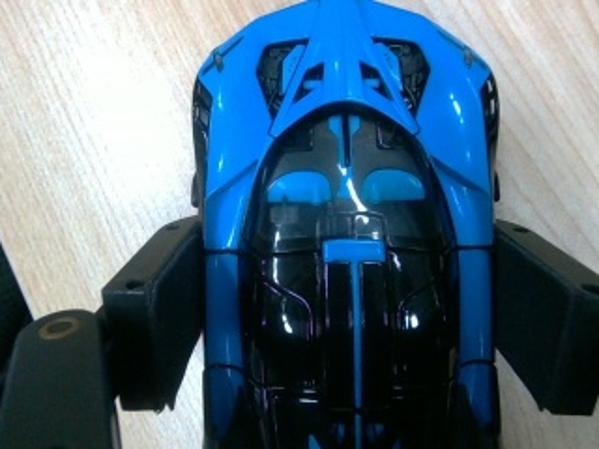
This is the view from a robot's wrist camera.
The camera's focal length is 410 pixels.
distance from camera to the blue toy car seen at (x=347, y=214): 0.07m
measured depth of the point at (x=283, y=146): 0.08m
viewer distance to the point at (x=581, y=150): 0.11m
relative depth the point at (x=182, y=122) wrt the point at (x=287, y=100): 0.03m
